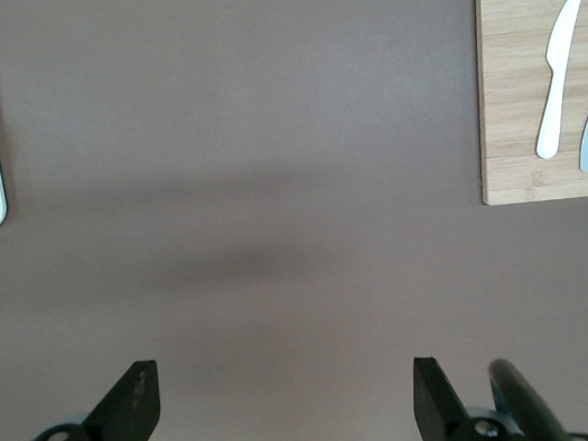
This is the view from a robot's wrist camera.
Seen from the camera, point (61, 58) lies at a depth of 49.3 cm.
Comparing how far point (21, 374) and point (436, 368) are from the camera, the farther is point (21, 374).
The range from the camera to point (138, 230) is 53.1 cm.
